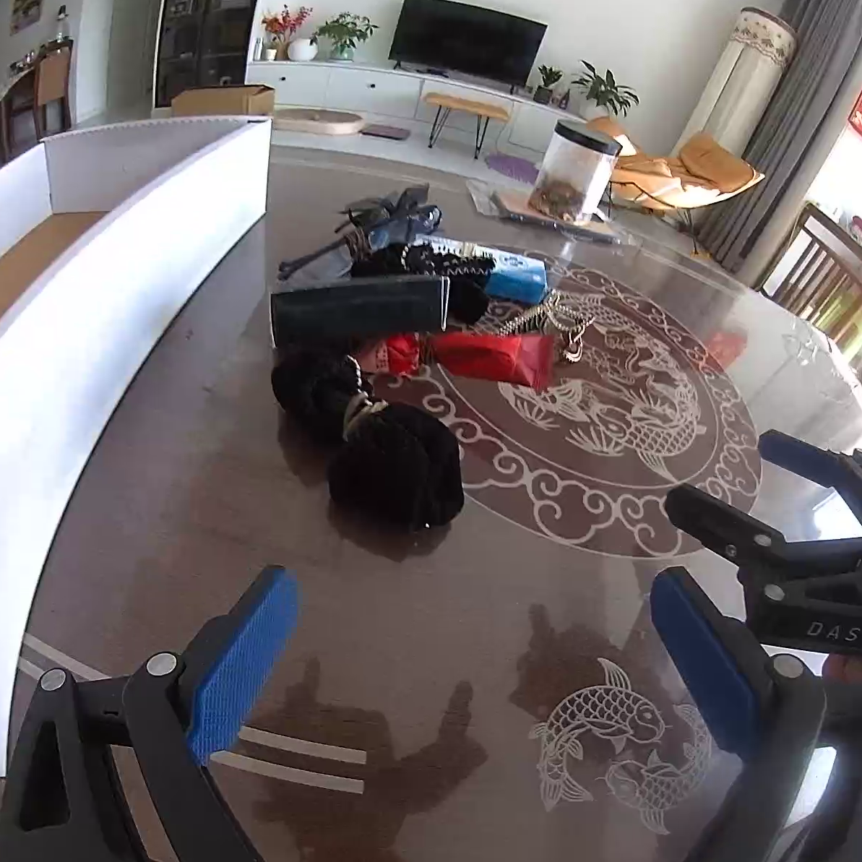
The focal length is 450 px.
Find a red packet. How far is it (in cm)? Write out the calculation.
Pixel: (519, 360)
Opposite edges: (490, 380), (492, 334)
Span in the image = √((492 - 490)² + (380 - 334)²) = 46 px
True span ≈ 3.0 cm
Distance from the camera = focal length × true span / span in the image = 450 × 3.0 / 46 = 29.3 cm
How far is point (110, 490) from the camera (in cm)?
17.9
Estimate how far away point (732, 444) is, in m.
0.333
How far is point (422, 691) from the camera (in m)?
0.173
